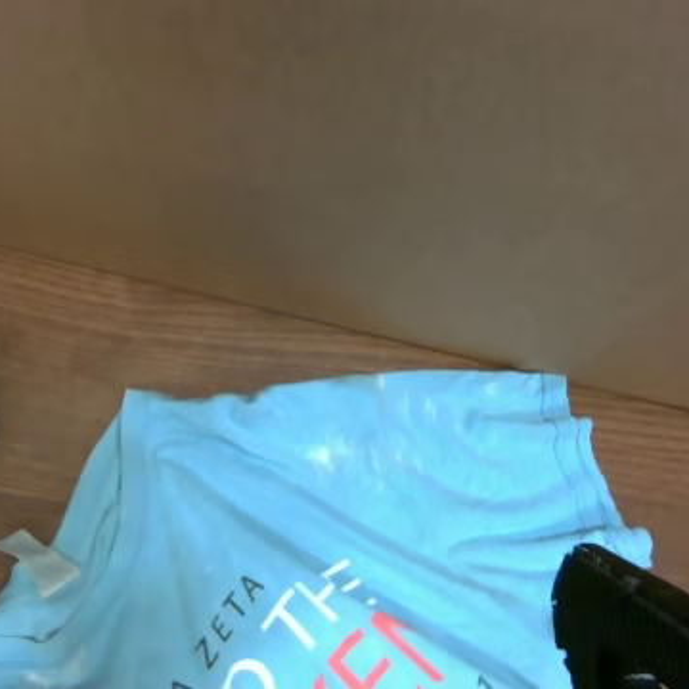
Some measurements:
Operator: If someone accidentally deleted half the image and the white tag @ x=48, y=567 vanished, which half went, right or left?
Robot: left
Operator: In an upside-down mirrored copy of this picture, flipped only top to bottom, which half holds the white tag @ x=48, y=567: right or left?
Robot: left
